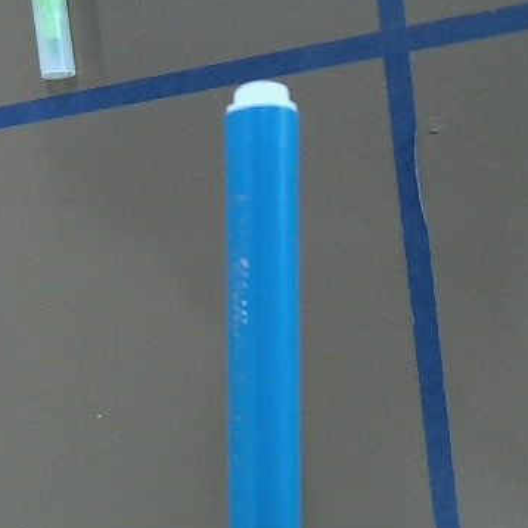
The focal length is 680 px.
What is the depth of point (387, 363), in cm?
28.7
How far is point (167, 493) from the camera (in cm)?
31.7
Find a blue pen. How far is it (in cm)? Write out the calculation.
Pixel: (261, 121)
Edge pixels: (229, 350), (299, 350)
Span in pixels = 299 - 229 = 70 px
Physical span: about 1.3 cm
Distance = focal length * physical span / span in pixels = 680 * 1.3 / 70 = 12.6 cm
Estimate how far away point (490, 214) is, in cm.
27.2
